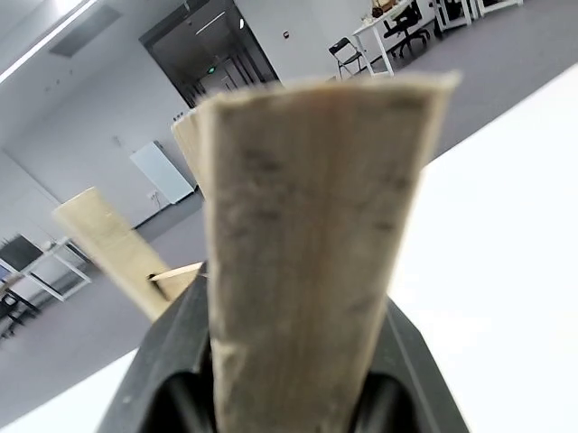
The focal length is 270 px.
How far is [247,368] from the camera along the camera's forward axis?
5.4cm

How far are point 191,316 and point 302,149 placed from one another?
0.046 m

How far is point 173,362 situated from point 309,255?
3.7 cm

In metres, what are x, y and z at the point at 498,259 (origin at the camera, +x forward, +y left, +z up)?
(0.248, -0.191, -0.025)

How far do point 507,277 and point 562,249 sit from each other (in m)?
0.047

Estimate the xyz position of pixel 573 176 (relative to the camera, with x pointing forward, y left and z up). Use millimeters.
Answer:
(273, -289, 56)

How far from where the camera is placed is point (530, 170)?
31.0cm

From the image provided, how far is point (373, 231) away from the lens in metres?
0.046

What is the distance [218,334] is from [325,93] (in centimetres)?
4.7

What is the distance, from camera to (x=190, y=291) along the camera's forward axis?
0.227 ft

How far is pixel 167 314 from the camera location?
6.6 cm

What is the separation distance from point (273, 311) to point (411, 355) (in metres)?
0.032

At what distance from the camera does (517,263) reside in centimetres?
23.4

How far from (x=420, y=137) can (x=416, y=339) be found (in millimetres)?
45

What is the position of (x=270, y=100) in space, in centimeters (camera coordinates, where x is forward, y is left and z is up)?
(4.1, 0.3, 2.0)

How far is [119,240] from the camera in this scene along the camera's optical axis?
0.250 m

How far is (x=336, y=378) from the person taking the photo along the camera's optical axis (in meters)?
0.054

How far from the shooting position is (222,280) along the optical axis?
51 millimetres
